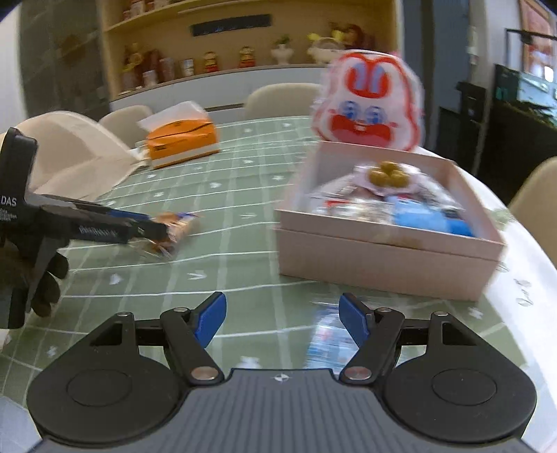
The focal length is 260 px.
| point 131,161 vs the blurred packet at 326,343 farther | point 131,161 |
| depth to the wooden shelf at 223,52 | 49.2 inches |
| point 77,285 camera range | 9.0 inches |
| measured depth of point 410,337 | 3.0 inches |
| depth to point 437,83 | 81.1 inches |
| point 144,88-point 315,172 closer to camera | point 315,172 |
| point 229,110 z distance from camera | 49.1 inches |
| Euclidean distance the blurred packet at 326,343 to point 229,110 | 52.9 inches |
